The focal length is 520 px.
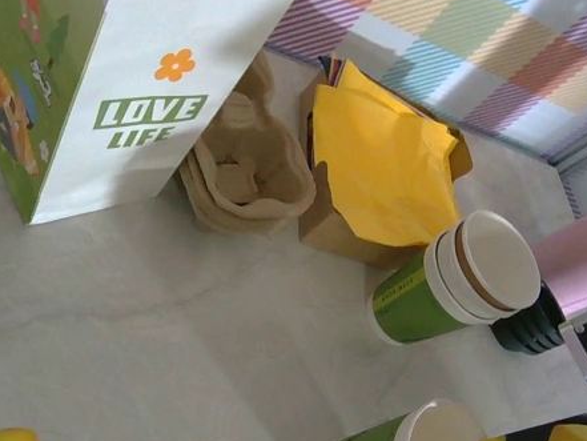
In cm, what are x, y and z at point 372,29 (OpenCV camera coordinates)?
(9.7, -23.4, 66.3)

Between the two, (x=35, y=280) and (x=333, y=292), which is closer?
(x=35, y=280)

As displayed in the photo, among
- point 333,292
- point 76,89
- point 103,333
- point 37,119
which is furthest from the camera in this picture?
point 333,292

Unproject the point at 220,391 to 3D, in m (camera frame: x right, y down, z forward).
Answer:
(-0.056, 0.132, 0.395)

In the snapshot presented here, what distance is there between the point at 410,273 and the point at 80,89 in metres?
0.306

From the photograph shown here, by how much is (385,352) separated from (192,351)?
0.200 metres

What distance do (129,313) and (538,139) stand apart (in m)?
0.773

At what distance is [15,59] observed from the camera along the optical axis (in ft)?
1.055

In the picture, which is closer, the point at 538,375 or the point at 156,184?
the point at 156,184

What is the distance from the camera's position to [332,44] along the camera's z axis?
67.5 cm

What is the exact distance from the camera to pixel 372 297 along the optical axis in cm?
51.7

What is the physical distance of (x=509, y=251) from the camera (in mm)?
439

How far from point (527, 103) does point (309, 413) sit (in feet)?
2.048

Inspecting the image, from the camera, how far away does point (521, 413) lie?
22.27 inches

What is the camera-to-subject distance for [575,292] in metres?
0.641

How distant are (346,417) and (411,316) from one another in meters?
0.106

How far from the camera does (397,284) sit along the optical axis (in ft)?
1.566

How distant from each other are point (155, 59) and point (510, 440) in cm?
31.2

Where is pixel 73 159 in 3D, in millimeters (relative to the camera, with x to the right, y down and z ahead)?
(-138, -38, 328)

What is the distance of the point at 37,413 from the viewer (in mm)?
323

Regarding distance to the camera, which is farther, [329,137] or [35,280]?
[329,137]

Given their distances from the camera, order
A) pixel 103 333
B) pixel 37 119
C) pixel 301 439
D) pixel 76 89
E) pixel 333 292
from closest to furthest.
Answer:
pixel 76 89
pixel 37 119
pixel 103 333
pixel 301 439
pixel 333 292

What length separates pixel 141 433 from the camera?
0.350 metres
